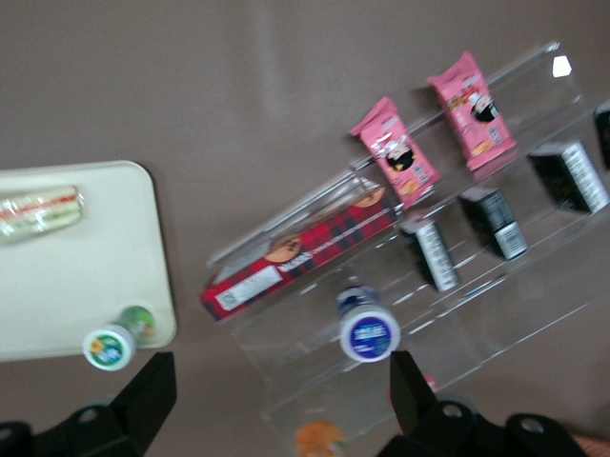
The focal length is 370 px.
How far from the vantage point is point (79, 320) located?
1.739ft

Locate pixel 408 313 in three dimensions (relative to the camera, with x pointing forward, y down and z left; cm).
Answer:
(53.1, 12.3, -14.3)

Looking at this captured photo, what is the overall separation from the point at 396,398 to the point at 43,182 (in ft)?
1.800

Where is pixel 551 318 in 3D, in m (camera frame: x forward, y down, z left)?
(0.538, 0.132, -0.358)

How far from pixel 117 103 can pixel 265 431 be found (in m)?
0.522

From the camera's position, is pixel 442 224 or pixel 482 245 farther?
pixel 442 224

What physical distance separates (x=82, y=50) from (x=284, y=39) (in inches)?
10.21

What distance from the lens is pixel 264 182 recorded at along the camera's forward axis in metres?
0.498

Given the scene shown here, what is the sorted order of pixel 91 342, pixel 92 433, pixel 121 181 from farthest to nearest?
pixel 121 181 > pixel 91 342 > pixel 92 433

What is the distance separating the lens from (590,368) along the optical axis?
0.552m

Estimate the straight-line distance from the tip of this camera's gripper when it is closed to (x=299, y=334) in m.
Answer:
0.384

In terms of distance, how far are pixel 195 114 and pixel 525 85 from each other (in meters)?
0.435

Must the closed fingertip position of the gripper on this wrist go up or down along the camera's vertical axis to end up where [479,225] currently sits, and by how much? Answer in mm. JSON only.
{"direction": "up", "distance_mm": 57}

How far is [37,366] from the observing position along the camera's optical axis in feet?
1.783

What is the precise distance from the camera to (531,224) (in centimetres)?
51.2

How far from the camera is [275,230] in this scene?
1.640 feet

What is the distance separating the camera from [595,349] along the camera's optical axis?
54.7 centimetres

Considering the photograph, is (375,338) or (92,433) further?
(375,338)

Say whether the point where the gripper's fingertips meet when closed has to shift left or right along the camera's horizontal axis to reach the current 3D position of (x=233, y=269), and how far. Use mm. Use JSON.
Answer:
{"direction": "left", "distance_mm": 78}

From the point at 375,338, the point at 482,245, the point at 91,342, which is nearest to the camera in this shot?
the point at 375,338

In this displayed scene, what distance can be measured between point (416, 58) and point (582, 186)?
0.248m

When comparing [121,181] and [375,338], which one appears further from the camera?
[121,181]

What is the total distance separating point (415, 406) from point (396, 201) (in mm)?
386

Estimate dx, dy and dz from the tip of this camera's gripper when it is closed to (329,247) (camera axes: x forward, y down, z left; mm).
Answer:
(245, -34, -31)

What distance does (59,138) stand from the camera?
48.4 centimetres

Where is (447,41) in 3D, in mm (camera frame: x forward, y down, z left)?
(468, -242, -177)

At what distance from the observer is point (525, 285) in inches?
20.78
